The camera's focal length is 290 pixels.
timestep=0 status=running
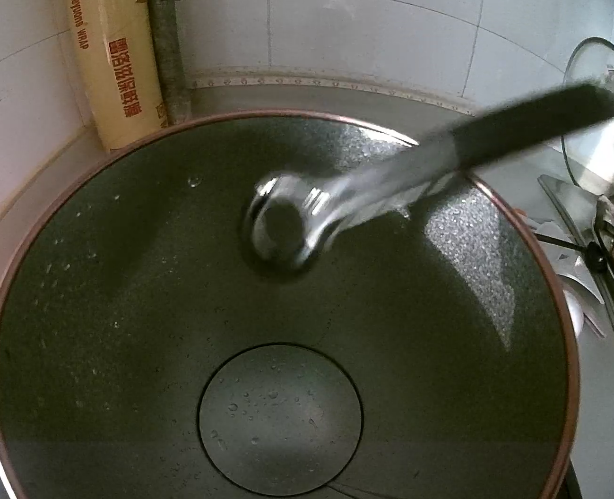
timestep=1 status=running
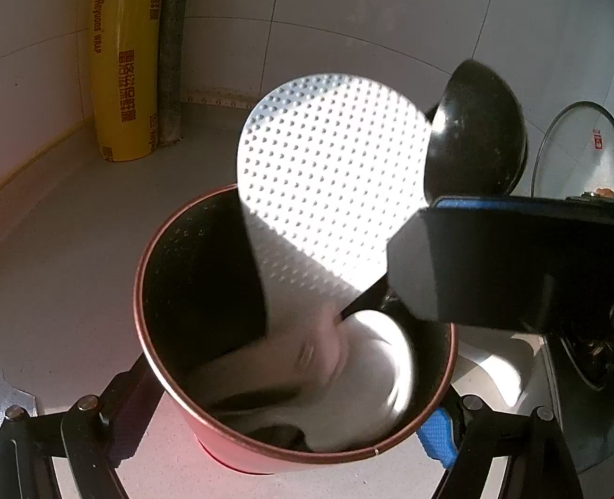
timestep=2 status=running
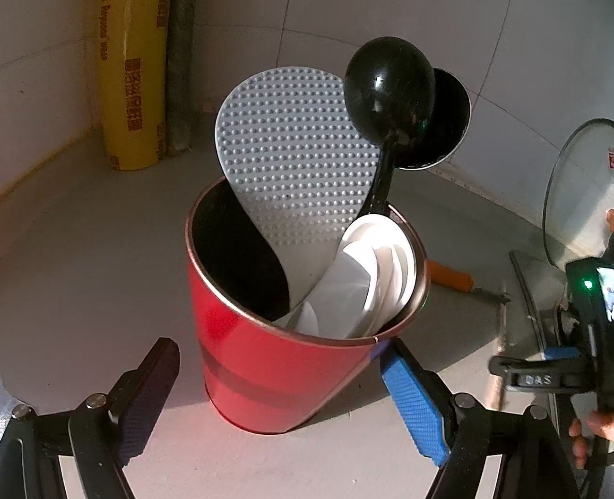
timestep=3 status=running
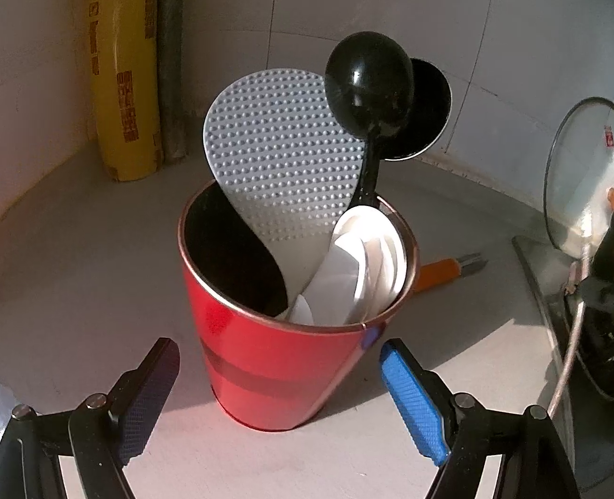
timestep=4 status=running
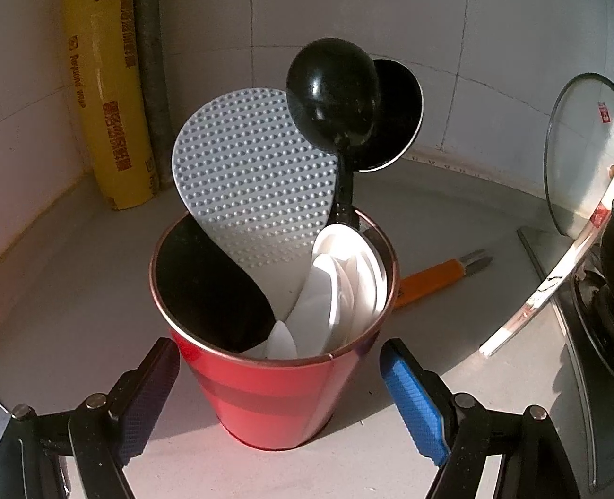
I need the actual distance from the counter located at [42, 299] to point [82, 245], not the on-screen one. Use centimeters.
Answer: 10.2 cm
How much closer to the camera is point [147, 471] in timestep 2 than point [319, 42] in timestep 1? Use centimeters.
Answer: 23.2 cm
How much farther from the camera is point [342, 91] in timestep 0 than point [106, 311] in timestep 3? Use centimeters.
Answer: 17.3 cm
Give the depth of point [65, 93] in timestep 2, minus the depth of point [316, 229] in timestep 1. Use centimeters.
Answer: 20.8 cm
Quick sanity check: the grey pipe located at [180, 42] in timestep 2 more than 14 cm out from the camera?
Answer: yes
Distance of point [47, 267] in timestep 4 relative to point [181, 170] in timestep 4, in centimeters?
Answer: 35.0 cm
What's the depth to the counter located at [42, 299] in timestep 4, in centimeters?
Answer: 24.5 cm
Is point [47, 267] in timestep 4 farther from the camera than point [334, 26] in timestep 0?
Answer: no
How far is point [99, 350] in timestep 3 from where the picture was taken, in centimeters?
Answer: 20.1 cm
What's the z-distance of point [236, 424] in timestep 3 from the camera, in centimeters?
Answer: 18.9 cm
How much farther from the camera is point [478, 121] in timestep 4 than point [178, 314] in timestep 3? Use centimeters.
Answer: 17.6 cm
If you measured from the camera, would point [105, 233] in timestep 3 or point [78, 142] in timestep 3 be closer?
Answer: point [105, 233] in timestep 3
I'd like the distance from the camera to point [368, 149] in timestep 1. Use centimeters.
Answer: 9.0 cm
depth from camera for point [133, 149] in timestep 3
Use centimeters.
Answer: 34.9 cm
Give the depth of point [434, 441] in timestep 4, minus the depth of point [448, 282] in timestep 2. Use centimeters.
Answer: -28.1 cm
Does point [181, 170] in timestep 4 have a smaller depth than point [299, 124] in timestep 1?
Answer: no
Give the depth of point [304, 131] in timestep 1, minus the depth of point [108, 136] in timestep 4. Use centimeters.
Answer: -22.3 cm
